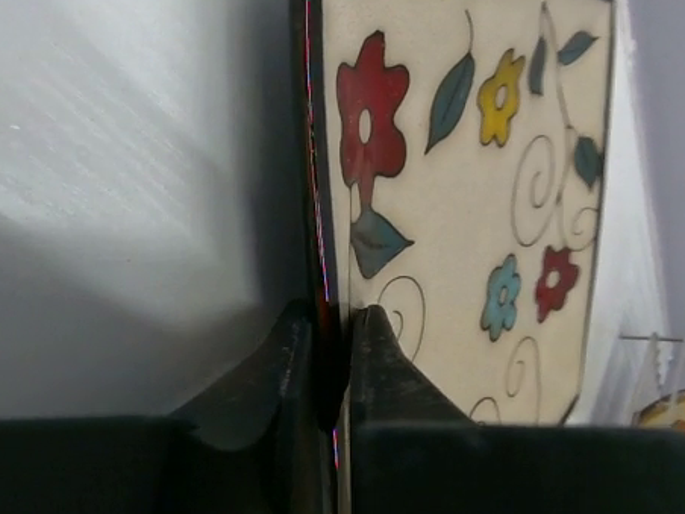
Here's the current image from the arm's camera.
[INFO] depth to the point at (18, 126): 8.8 cm
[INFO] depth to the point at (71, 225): 9.7 cm
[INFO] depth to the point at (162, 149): 10.7 cm
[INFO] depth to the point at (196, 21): 10.8 cm
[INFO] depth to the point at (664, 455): 3.2 cm
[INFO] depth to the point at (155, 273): 11.1 cm
